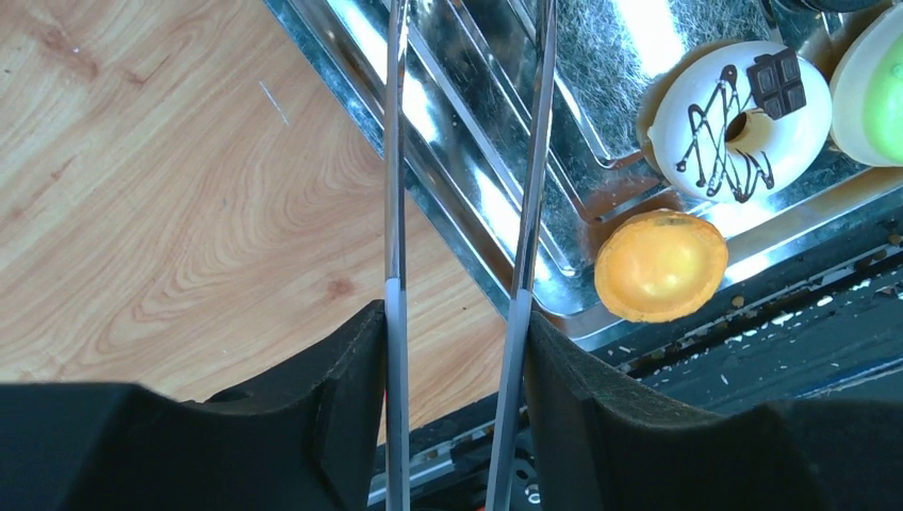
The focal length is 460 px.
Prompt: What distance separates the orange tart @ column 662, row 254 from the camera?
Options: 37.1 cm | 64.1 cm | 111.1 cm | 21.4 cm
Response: 21.4 cm

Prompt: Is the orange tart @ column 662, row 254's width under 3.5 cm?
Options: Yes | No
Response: No

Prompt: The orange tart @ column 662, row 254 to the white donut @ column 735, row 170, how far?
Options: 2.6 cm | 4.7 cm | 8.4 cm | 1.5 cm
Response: 4.7 cm

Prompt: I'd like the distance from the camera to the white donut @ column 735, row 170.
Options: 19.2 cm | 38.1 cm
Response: 19.2 cm

